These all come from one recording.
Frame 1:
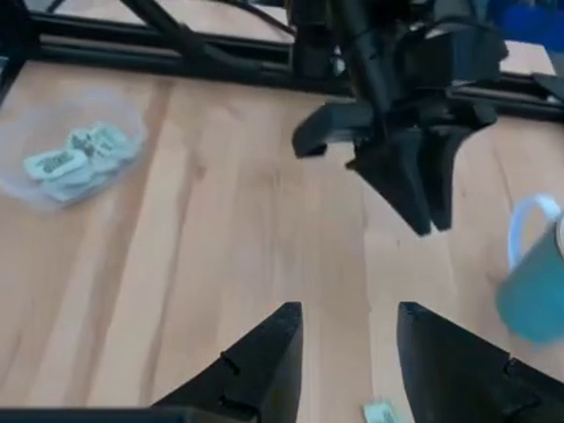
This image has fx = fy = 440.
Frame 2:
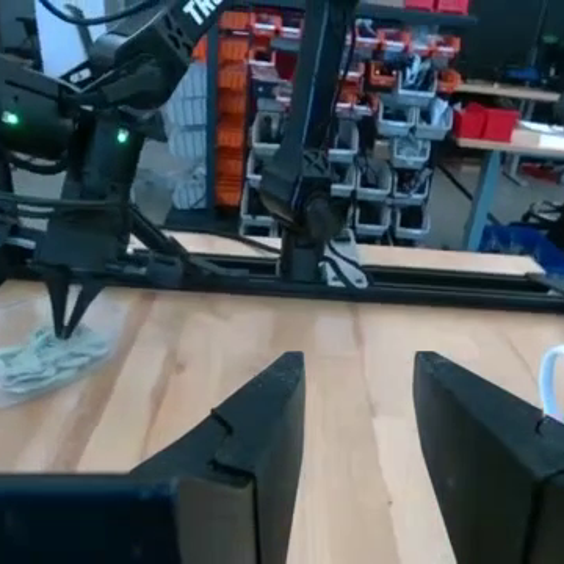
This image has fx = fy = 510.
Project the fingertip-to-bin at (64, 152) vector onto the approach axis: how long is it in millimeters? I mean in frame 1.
356 millimeters.
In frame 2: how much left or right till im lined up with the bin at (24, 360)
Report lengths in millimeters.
264 millimeters to the left.
